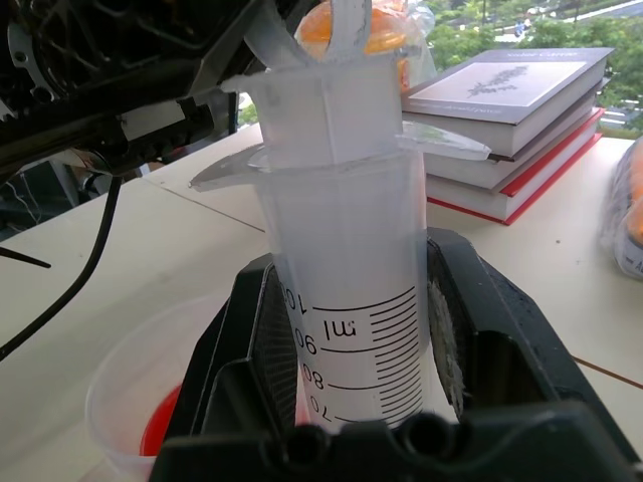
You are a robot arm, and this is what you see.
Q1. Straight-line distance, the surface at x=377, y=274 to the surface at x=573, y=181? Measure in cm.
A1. 46.3 cm

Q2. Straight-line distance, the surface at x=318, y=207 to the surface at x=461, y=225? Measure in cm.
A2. 36.1 cm

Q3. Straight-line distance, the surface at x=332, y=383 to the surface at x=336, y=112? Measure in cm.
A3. 5.7 cm

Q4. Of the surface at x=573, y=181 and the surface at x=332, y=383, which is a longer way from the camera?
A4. the surface at x=573, y=181

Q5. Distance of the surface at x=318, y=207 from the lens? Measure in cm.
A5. 7.3 cm

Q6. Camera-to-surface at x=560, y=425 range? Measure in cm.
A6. 5.3 cm

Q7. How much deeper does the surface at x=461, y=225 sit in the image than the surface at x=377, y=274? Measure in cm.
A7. 32.6 cm

